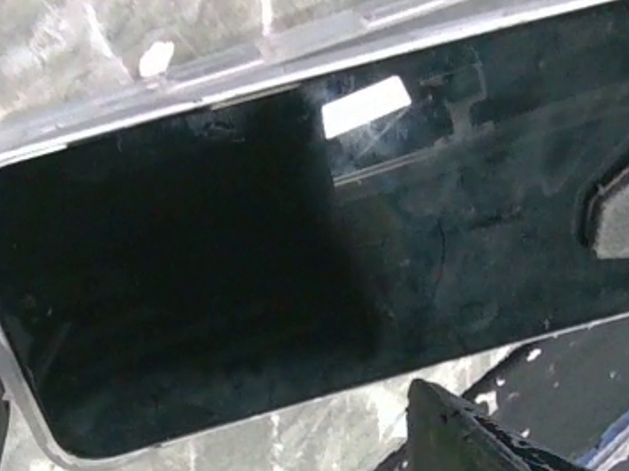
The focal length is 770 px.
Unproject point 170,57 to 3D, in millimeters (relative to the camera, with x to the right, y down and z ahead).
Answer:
(-29, -36, 155)

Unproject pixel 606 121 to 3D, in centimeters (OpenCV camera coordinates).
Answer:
(5.6, -2.2, 15.6)

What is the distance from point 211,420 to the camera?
156 mm

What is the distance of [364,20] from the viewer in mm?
179

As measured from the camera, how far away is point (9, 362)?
5.45 inches

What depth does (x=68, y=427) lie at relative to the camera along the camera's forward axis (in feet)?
0.476

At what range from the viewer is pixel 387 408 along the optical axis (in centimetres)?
21.9

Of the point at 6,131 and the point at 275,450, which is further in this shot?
the point at 275,450

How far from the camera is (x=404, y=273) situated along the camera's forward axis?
0.522 ft

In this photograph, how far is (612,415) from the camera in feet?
0.926

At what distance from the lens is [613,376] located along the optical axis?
0.276m

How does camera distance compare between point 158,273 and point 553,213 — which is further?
point 553,213

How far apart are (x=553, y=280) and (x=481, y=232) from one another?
2.2 cm

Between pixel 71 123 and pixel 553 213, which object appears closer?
pixel 71 123

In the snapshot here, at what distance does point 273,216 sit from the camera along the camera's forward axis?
145 millimetres

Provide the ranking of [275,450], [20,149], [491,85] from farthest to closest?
[275,450] > [491,85] > [20,149]

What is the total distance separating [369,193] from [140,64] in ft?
0.170

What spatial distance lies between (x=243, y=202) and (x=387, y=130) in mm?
30

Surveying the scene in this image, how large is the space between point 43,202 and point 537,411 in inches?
7.37

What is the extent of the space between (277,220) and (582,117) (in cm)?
6.2

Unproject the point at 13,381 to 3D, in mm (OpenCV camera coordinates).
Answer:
(-58, 28, 141)

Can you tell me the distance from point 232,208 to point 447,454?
57 millimetres

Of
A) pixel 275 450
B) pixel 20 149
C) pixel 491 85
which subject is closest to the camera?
pixel 20 149
